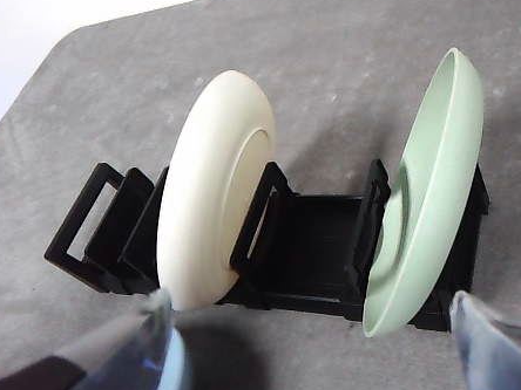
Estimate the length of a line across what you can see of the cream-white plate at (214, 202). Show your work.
Real size: about 18.1 cm
Opposite edges: (178, 309), (245, 75)
Size in the image = sqrt((245 - 178)^2 + (309 - 75)^2) = 243 px
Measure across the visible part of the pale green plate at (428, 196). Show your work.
Real size: about 16.3 cm
Opposite edges: (382, 334), (473, 66)
Size in the image = sqrt((473 - 382)^2 + (334 - 66)^2) = 283 px
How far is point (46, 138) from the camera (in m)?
0.81
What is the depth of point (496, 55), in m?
0.53
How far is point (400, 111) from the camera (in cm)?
54.5
